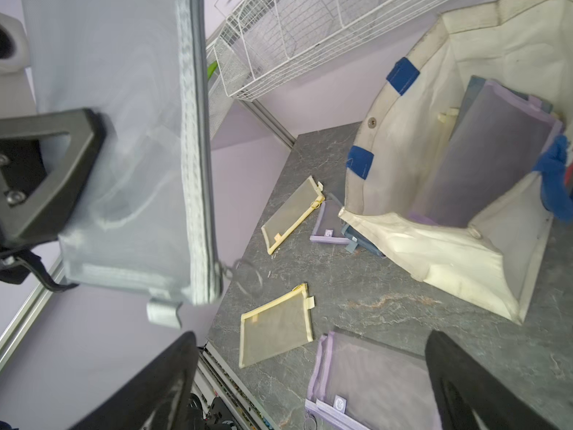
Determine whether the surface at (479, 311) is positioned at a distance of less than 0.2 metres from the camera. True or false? False.
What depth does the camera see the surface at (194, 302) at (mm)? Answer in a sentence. From the lens, the surface at (194, 302) is about 114 millimetres away.
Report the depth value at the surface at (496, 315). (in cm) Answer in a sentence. From where the picture was taken, the surface at (496, 315) is about 31.1 centimetres away.
